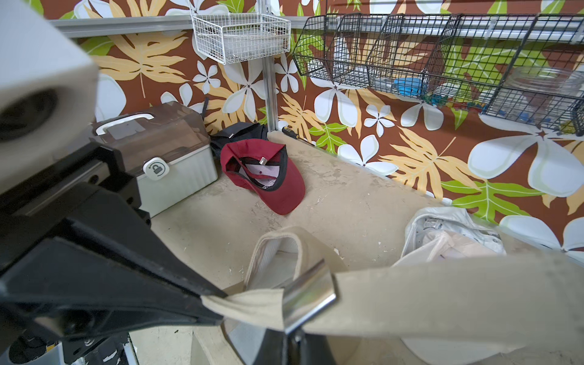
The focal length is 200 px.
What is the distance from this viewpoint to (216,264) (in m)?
0.462

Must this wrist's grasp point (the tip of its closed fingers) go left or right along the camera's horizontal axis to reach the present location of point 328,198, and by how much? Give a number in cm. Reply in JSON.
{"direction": "right", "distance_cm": 11.1}

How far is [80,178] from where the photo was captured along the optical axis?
10.3 cm

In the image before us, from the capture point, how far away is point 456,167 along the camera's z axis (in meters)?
0.555

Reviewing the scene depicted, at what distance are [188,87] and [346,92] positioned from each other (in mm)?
523

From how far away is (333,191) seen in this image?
629mm

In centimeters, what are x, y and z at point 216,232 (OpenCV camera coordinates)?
(-19.2, 12.2, 53.0)

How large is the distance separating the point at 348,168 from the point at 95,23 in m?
0.750

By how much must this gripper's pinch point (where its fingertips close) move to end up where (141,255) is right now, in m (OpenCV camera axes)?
(-0.068, -0.020, -0.003)

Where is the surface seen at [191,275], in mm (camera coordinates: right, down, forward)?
(-49, 43, 100)

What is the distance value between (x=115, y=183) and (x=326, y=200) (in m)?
0.523

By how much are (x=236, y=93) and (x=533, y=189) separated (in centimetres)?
90.9

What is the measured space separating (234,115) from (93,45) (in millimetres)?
431

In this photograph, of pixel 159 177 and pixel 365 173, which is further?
pixel 365 173

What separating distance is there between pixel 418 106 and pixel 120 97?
81.4cm

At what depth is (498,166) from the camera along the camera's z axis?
491mm

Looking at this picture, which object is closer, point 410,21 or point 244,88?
point 410,21

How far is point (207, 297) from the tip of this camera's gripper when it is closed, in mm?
42

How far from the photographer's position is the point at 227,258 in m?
0.473

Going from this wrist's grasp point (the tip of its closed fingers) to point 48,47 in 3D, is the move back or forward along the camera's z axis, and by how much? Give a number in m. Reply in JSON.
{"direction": "back", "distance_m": 0.047}

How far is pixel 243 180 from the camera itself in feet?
1.733

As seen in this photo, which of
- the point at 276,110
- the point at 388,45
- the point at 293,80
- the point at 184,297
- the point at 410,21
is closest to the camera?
the point at 184,297

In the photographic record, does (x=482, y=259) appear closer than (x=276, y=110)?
Yes

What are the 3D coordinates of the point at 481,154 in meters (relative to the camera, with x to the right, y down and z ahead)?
(0.470, -0.064, 0.504)

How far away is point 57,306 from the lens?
0.247ft

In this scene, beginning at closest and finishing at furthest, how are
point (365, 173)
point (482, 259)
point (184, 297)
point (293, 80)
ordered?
point (482, 259) < point (184, 297) < point (365, 173) < point (293, 80)

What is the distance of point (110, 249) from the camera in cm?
9.0
